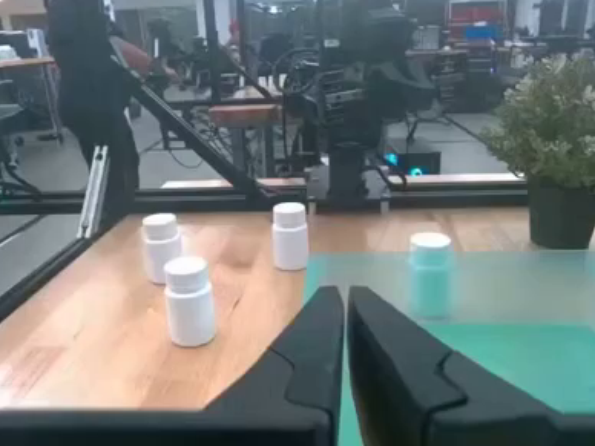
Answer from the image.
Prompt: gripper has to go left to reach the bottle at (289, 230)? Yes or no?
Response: yes

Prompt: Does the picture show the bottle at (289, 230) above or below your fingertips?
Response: above

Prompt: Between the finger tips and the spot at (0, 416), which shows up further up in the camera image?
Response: the finger tips

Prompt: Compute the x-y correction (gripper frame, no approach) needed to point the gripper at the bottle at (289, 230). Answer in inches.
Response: 1 inch left and 5 inches down

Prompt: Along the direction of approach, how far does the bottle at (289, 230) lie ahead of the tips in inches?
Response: 17 inches

